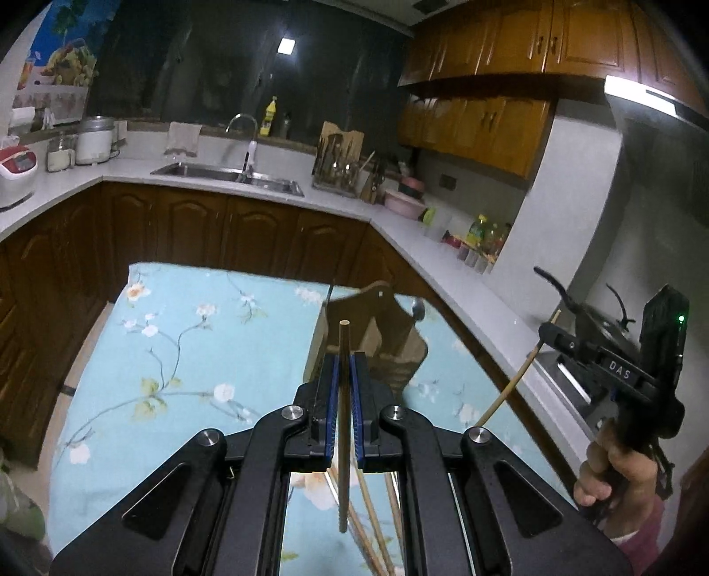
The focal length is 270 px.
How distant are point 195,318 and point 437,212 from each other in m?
1.222

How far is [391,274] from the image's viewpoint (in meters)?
1.121

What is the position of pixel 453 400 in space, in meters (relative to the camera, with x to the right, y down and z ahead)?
(0.217, 0.211, 0.464)

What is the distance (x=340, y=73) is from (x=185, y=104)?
3.576ft

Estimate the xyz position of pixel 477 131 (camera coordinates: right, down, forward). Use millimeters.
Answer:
(637, -745, 1005)

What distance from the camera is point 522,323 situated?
0.788 m

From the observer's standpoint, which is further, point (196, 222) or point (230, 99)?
point (230, 99)

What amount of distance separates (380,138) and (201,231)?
1.407 meters

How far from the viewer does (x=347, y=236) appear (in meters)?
1.397

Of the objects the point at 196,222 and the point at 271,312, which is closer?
the point at 271,312

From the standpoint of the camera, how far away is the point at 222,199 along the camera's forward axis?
1.125 m

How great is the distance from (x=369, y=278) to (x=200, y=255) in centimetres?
85.1

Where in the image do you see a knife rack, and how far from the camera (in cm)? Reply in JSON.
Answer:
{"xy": [339, 164], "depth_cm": 151.1}

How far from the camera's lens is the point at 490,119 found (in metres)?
0.920

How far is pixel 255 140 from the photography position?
4.736 feet

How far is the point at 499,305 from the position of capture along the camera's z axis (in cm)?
85.9

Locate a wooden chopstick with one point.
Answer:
(344,399)

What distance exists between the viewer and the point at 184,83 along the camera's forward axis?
1.214 metres

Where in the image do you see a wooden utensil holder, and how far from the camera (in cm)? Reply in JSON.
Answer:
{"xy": [390, 337], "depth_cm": 39.9}

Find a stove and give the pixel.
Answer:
[576,381]

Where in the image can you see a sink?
(231, 175)

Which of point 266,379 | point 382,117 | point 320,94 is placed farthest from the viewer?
point 382,117

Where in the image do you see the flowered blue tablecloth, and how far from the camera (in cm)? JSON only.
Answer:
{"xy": [186, 355], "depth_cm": 36.9}
